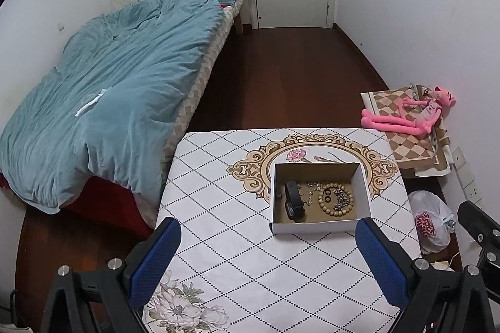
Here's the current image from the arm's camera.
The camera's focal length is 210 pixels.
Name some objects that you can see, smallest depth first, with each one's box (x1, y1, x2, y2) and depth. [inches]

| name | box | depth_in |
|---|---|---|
| black wristband | [285, 181, 305, 222] | 14.9 |
| white cardboard box | [269, 163, 371, 235] | 15.8 |
| beaded bracelet | [319, 183, 354, 217] | 16.2 |
| white plastic bag | [409, 191, 456, 254] | 23.6 |
| pink panther plush toy | [361, 87, 456, 137] | 26.5 |

